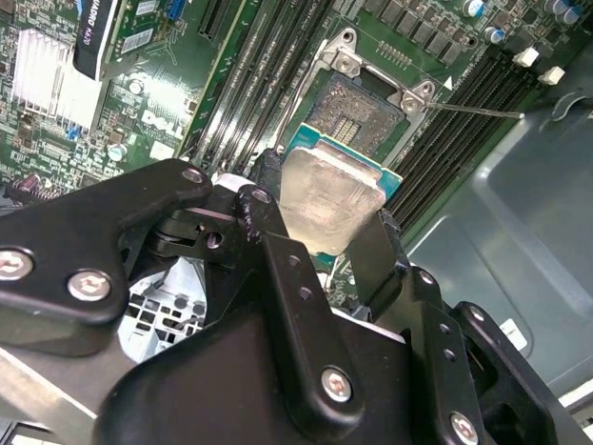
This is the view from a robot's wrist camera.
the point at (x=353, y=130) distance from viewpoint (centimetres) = 23.2
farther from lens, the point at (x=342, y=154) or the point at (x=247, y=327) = point at (x=342, y=154)
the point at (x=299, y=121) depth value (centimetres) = 23.0
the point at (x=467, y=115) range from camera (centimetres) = 22.8
